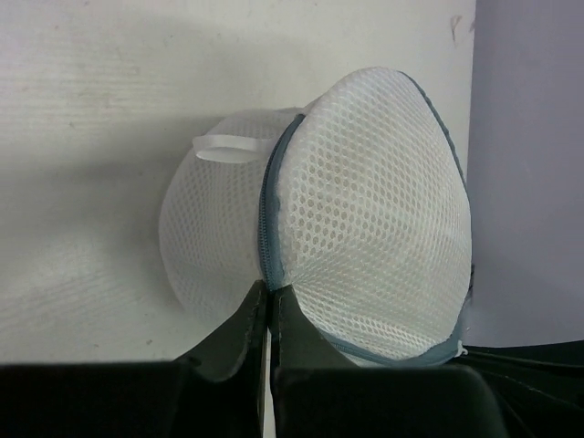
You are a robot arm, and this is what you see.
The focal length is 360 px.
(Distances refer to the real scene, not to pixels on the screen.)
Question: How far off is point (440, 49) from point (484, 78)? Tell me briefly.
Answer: 19.7 centimetres

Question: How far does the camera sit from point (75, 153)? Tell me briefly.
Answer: Approximately 18.7 centimetres.

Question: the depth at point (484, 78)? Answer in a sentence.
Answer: The camera is 63.9 centimetres from point (484, 78).

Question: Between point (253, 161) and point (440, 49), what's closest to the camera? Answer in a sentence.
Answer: Point (253, 161) is the nearer one.

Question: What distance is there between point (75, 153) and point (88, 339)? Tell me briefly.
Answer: 10.7 centimetres

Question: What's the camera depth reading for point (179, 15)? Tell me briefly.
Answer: Approximately 21.8 centimetres.

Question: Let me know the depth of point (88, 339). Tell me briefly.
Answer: Somewhere near 20.5 centimetres.

